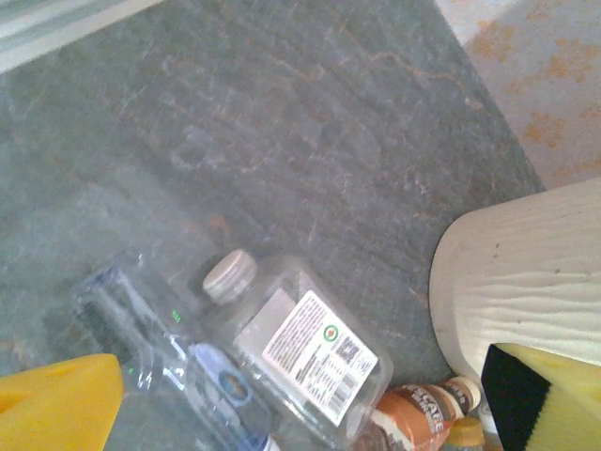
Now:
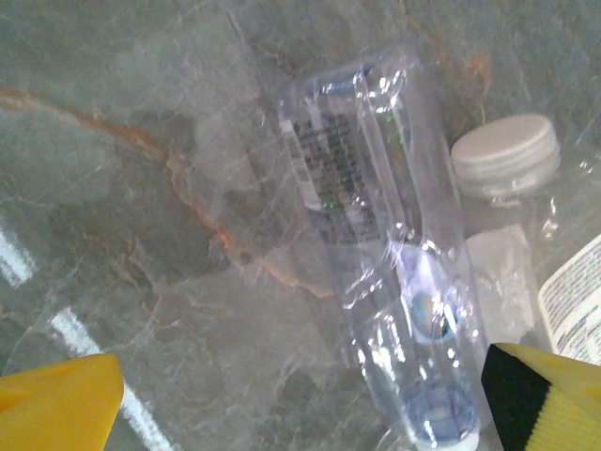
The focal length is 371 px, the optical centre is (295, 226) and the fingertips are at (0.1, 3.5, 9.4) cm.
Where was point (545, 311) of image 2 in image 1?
[273, 361]
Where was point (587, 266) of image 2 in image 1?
[298, 324]
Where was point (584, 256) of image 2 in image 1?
[293, 319]
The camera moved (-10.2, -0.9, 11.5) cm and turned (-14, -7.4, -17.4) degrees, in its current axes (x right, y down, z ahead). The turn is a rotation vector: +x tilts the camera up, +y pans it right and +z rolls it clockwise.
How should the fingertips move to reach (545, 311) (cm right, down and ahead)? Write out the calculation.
Same point in image 1: (273, 361)
Lens distortion: small
Corrected for the turn = (273, 361) rotated by (14, 7.4, 17.4) degrees = (296, 261)
Parallax in x = 296 - 545 = -249 px
Pixels from centre = 296 - 295 = 1 px
Depth = (focal length * move right - pixels from centre * move ahead) / parallax = (371 * (-10.2) - 1 * 11.5) / (-249) = (-3784.2 - 11.5) / (-249) = -3795.7 / (-249) = 15.2 cm
Right of the camera: about 10.4 cm
Down from the camera: about 3.5 cm
Offset = (right, down, depth) - fingertips = (10.4, 3.5, 15.2) - (0.1, 3.5, 9.4) = (10.3, 0.0, 5.8) cm
Would closing now pinch that exact spot? no
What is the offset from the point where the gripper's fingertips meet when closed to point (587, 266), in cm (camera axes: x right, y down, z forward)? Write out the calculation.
Same point in image 1: (298, 324)
Lens distortion: small
Corrected for the turn = (298, 324) rotated by (14, 7.4, 17.4) degrees = (330, 236)
Parallax in x = 330 - 587 = -257 px
Pixels from centre = 330 - 295 = 35 px
Depth = (focal length * move right - pixels from centre * move ahead) / parallax = (371 * (-10.2) - 35 * 11.5) / (-257) = (-3784.2 - 402.5) / (-257) = -4186.7 / (-257) = 16.3 cm
Right of the camera: about 13.0 cm
Down from the camera: about 1.8 cm
Offset = (right, down, depth) - fingertips = (13.0, 1.8, 16.3) - (0.1, 3.5, 9.4) = (12.9, -1.7, 6.9) cm
Would closing now pinch that exact spot? no
